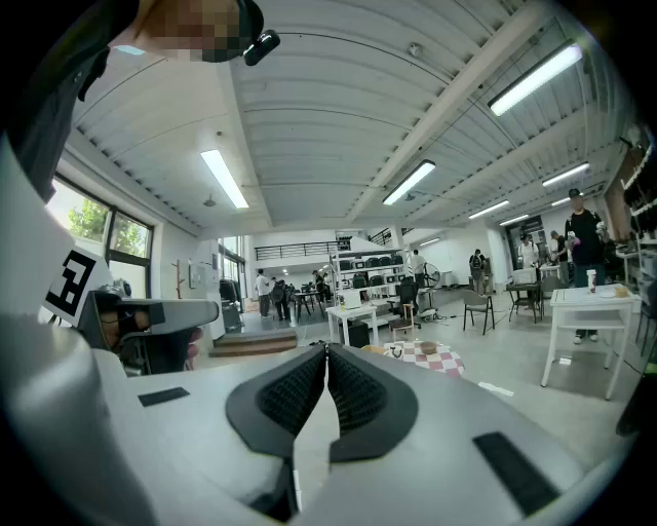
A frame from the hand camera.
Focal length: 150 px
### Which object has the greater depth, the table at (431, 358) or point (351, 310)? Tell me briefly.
Point (351, 310), I'd say.

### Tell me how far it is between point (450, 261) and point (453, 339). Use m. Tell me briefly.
~3.93 m

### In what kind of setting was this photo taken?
The photo was taken indoors in a large, open workshop-like room with a pale floor.

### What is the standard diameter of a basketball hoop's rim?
18 inches (about 46 centimetres)

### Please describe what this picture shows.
The picture shows a wide-angle view past a gripper with dark, textured jaws into a bright, spacious room containing several people, white tables, chairs and shelving.

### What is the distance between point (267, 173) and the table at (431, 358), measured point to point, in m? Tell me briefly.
Around 2.75 m, point to point.

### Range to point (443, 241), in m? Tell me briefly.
I'd say 5.03 m.

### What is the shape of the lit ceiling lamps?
The lit ceiling lamps are long, narrow rectangles.

